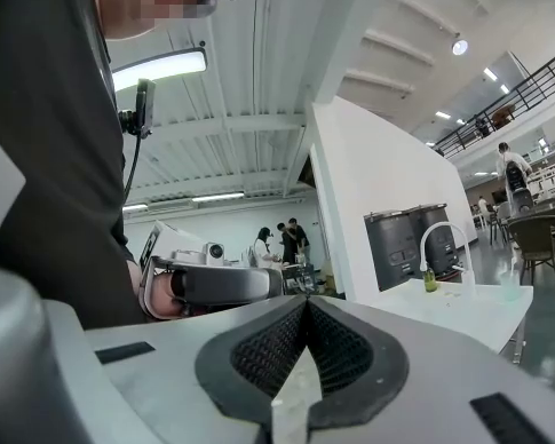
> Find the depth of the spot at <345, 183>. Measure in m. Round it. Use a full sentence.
Relative to the camera, the spot at <345, 183> sits at a depth of 1.47 m.
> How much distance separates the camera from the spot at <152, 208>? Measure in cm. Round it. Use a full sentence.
The camera is separated from the spot at <152, 208> by 429 cm.
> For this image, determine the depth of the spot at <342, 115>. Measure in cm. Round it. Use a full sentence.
Along the camera's viewing axis, the spot at <342, 115> is 261 cm out.
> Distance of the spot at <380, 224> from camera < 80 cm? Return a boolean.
false
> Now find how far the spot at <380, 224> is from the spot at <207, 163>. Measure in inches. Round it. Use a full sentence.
The distance separating the spot at <207, 163> and the spot at <380, 224> is roughly 119 in.
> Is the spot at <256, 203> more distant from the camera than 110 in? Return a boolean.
true
